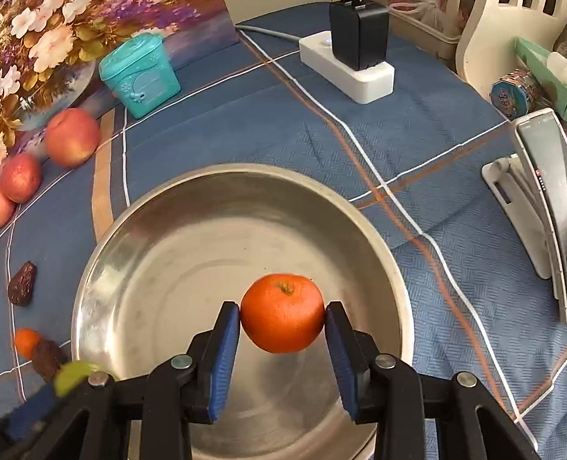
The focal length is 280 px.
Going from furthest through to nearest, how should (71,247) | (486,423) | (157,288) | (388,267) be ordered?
(71,247), (157,288), (388,267), (486,423)

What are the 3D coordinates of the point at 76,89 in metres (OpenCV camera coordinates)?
(-0.295, -0.206, 0.282)

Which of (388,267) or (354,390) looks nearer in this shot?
(354,390)

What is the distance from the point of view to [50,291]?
0.706 ft

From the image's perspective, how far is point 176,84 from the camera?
29.7cm

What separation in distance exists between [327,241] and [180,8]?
14.20 inches

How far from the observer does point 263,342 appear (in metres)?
0.112

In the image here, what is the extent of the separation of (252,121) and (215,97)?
7.4cm

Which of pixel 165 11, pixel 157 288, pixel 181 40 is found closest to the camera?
pixel 157 288

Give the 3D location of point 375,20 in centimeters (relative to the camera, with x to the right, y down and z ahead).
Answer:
(7.9, -18.0, 18.0)

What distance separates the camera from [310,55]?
0.270m

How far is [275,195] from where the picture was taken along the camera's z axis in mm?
193

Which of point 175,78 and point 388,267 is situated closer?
point 388,267

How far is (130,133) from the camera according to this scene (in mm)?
286

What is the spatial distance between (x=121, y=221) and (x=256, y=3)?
424 millimetres

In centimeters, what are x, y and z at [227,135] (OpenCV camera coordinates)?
(-5.1, -8.8, 24.5)

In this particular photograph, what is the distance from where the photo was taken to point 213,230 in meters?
0.210

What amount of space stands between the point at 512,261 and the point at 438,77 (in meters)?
0.219

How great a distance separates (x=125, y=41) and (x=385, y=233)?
1.295 feet

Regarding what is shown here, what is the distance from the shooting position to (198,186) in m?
0.200

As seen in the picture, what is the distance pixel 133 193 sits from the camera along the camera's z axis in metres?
0.235

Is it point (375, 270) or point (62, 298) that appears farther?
point (62, 298)
